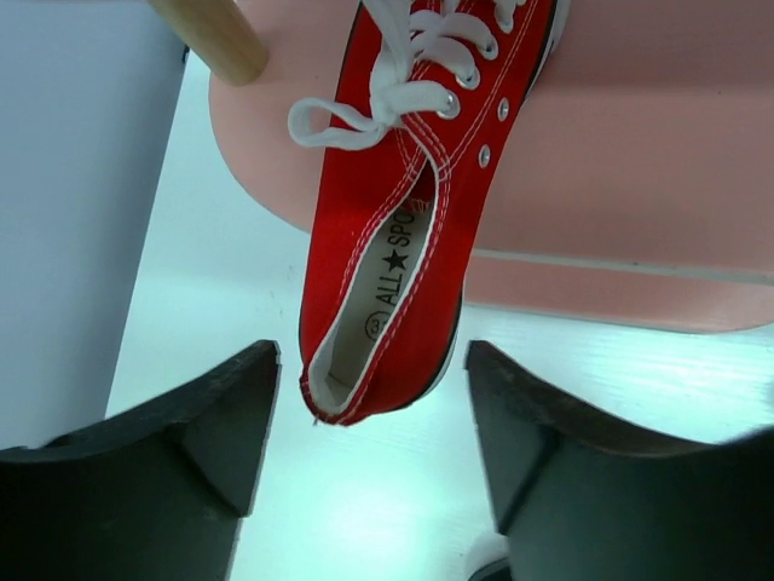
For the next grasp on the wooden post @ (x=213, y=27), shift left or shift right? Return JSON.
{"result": "left"}

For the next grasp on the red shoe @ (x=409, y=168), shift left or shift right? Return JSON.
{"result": "right"}

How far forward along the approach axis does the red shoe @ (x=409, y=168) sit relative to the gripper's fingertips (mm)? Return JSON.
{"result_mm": 54}

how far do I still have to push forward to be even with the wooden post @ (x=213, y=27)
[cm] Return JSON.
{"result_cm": 14.4}

